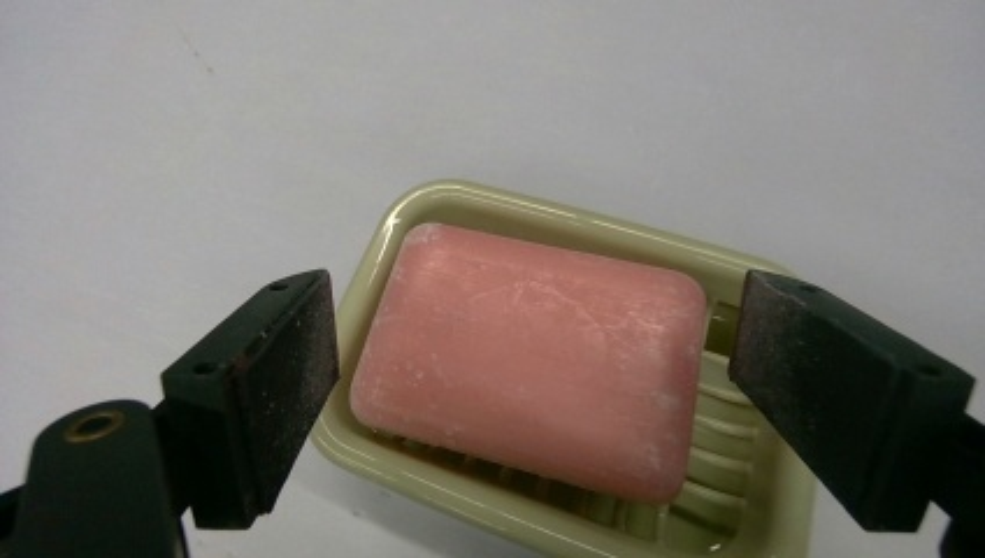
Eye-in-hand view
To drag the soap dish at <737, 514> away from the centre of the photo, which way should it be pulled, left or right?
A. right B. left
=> A
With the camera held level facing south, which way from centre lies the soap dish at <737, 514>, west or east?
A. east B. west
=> B
